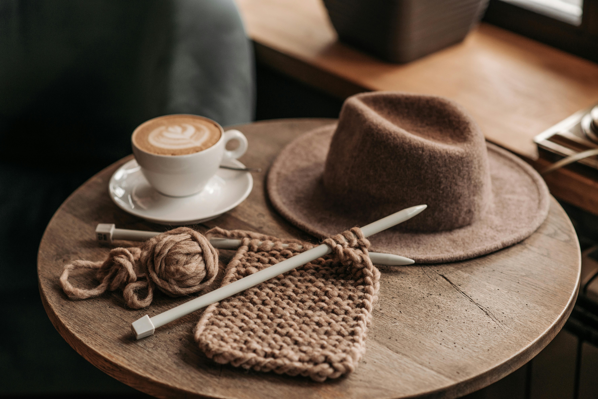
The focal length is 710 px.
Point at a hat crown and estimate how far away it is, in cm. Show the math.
Location: (409, 161)
Opposite edges: (332, 140), (490, 184)
Apparent size = sqrt((490 - 332)^2 + (184 - 140)^2) = 164 px
Real size: about 18.0 cm
Distance = focal length * real size / apparent size = 710 * 18.0 / 164 = 77.9 cm
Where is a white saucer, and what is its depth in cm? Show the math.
Location: (179, 207)
Opposite edges: (110, 196), (250, 191)
Apparent size = sqrt((250 - 110)^2 + (196 - 191)^2) = 140 px
Real size: about 16.6 cm
Distance = focal length * real size / apparent size = 710 * 16.6 / 140 = 84.2 cm
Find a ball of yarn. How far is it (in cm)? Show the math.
Location: (152, 269)
Opposite edges: (61, 285), (217, 255)
Apparent size = sqrt((217 - 61)^2 + (285 - 255)^2) = 159 px
Real size: about 15.8 cm
Distance = focal length * real size / apparent size = 710 * 15.8 / 159 = 70.6 cm
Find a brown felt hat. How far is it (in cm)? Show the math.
Location: (409, 175)
Opposite edges: (277, 159), (548, 202)
Apparent size = sqrt((548 - 277)^2 + (202 - 159)^2) = 274 px
Real size: about 30.6 cm
Distance = focal length * real size / apparent size = 710 * 30.6 / 274 = 79.3 cm
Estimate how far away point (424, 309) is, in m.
0.699
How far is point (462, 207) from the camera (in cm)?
77.3
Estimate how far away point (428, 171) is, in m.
0.747
